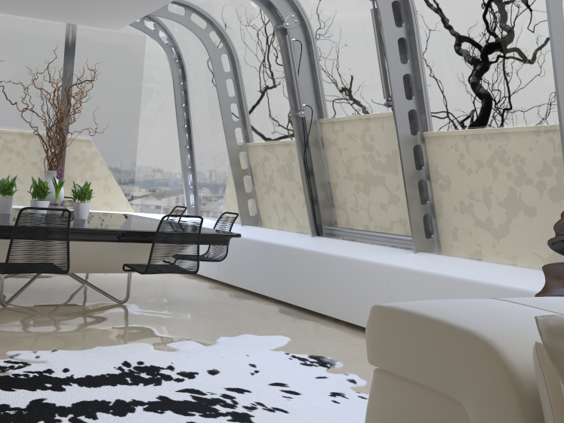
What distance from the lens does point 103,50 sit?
8.93 meters

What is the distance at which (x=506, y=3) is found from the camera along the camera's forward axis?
461 cm

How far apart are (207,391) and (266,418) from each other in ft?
1.67

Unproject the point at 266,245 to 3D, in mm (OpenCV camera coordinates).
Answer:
(-168, 366, 7184)

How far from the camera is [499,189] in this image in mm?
4982

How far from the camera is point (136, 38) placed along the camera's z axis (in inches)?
350

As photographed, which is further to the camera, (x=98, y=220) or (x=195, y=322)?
(x=98, y=220)

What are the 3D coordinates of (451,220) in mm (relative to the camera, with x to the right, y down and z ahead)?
(1403, 78, 5491)

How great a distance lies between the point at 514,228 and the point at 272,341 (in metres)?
2.00

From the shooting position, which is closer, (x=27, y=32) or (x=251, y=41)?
(x=251, y=41)

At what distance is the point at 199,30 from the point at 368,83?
2.62 metres

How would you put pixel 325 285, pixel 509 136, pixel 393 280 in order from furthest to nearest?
pixel 325 285
pixel 393 280
pixel 509 136

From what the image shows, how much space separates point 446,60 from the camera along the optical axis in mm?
5201

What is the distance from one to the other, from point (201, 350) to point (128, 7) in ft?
12.5

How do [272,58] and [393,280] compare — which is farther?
[272,58]

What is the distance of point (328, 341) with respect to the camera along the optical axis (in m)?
5.32

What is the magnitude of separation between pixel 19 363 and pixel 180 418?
4.30 feet

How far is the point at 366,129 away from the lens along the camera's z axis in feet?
20.1

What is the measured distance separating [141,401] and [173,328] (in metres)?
1.93

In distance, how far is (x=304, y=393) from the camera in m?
3.82

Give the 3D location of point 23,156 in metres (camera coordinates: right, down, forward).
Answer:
(-3.47, -0.74, 9.07)

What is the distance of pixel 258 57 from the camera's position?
757cm

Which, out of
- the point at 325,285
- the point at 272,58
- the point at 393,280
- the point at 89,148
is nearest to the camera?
the point at 393,280
